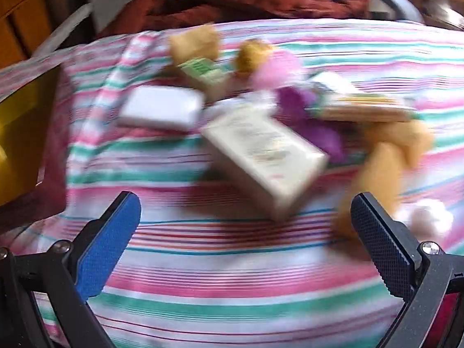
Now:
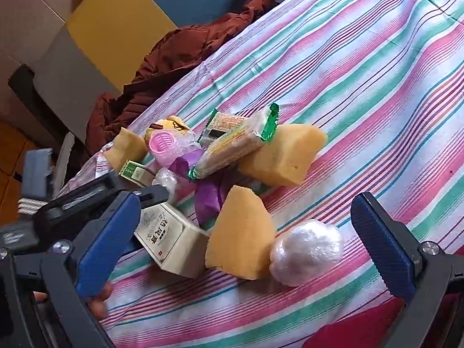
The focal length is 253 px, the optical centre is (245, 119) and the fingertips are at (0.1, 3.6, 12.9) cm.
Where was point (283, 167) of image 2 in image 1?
[418, 148]
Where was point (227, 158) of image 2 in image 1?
[365, 115]
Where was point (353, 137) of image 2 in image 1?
[441, 157]
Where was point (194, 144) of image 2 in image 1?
[306, 84]
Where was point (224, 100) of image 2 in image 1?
[328, 64]
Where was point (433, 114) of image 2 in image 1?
out of view
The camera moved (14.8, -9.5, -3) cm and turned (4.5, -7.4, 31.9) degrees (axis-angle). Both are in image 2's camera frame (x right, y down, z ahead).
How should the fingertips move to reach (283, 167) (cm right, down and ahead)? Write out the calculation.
In image 1: (418, 148)
Lens distortion: too large to triangulate
Depth ≈ 20.6 cm
Right of the camera = (x - centre x) × depth / focal length = (283 - 245) × 20.6 / 253 = 3.1 cm
Down from the camera = (y - centre y) × depth / focal length = (167 - 119) × 20.6 / 253 = 3.9 cm
Offset = (right, down, depth) - fingertips = (3.1, 3.9, 20.6) - (0.1, 3.6, 12.9) = (3.0, 0.3, 7.7) cm
Would the fingertips close on that exact spot? no
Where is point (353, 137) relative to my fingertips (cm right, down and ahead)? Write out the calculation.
In image 1: (441, 157)
Lens distortion: too large to triangulate
Depth ≈ 22.9 cm
Right of the camera ≈ 10.4 cm
Down from the camera ≈ 1.8 cm
Offset = (right, down, depth) - fingertips = (10.4, 1.8, 22.9) - (0.1, 3.6, 12.9) = (10.3, -1.8, 10.0) cm
Would the fingertips close on that exact spot? no
